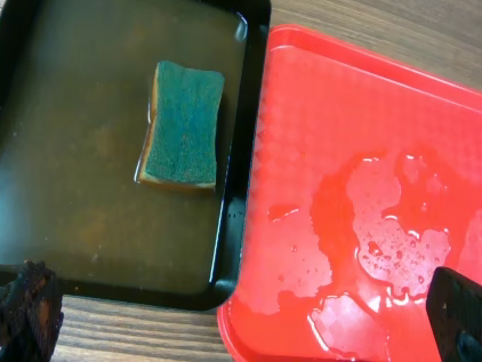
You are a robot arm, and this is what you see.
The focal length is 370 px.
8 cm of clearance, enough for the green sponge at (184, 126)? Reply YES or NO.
YES
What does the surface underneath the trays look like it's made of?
It looks like wood, with a visible grain.
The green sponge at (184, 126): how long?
~9.1 cm
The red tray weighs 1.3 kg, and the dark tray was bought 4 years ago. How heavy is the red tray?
The red tray weighs 1.3 kg.
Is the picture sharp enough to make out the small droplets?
Yes, reasonably sharp
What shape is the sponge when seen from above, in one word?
Rectangular
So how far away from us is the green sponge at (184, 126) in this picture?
~27.4 cm
